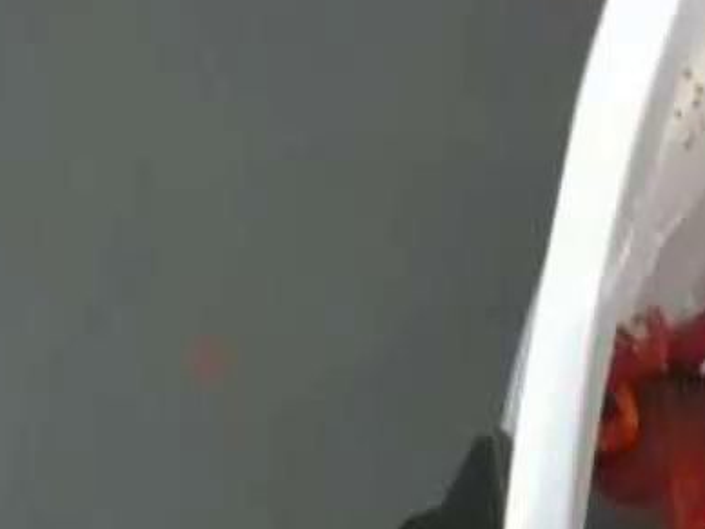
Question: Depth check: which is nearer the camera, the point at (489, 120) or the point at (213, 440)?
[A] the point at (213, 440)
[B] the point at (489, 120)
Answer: [A]

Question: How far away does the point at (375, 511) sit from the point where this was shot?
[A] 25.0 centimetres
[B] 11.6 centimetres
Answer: [A]

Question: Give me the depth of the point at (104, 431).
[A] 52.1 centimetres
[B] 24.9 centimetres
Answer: [B]

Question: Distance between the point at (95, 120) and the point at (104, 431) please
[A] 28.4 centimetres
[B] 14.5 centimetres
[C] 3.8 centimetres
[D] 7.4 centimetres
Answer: [D]

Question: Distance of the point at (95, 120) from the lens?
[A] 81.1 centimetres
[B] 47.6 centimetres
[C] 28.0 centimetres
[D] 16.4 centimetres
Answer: [C]

